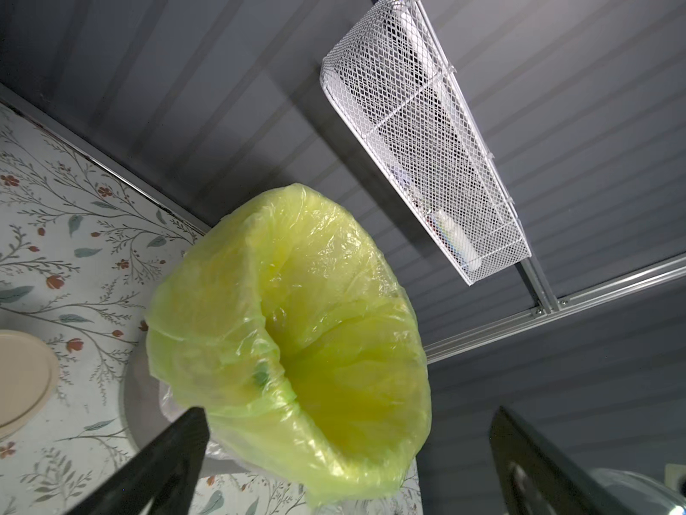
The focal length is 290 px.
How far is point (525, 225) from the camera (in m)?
0.577
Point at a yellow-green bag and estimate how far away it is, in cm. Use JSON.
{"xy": [284, 337], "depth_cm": 41.4}
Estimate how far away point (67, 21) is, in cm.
35.0
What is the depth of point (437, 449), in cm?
78.0
